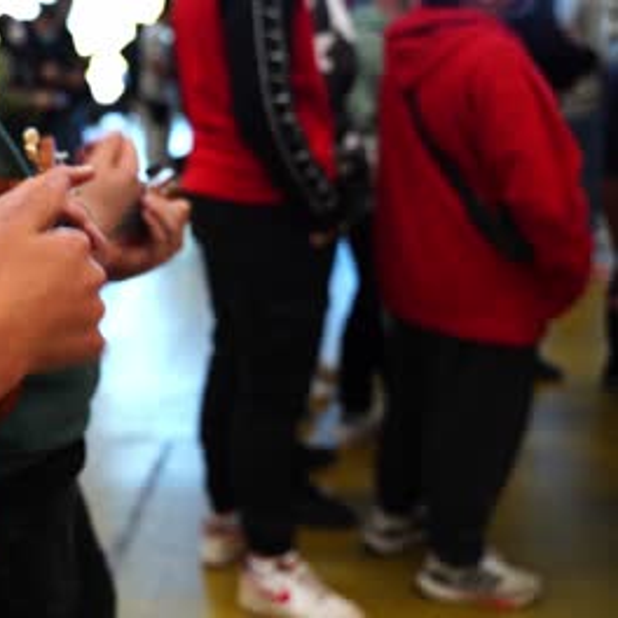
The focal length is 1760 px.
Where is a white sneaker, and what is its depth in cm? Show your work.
Position in the image: (478, 584)
Endpoints: (417, 579), (541, 588)
Size in pixels = √((541 − 417)² + (588 − 579)²) = 124 px
True size ≈ 26.8 cm
Depth = focal length × true size ÷ size in pixels = 1760 × 26.8 ÷ 124 = 380.4 cm
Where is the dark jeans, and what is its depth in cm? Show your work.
Position in the image: (258, 361)
Endpoints: (258, 207), (258, 548)
Size in pixels = 548 − 207 = 341 px
True size ≈ 73.1 cm
Depth = focal length × true size ÷ size in pixels = 1760 × 73.1 ÷ 341 = 377.3 cm
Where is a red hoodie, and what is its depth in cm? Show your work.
Position in the image: (497, 172)
Endpoints: (450, 10), (499, 342)
Size in pixels = √((499 − 450)² + (342 − 10)²) = 336 px
True size ≈ 69.2 cm
Depth = focal length × true size ÷ size in pixels = 1760 × 69.2 ÷ 336 = 362.5 cm
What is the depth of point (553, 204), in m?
3.465
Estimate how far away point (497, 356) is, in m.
3.675
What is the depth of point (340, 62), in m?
3.812
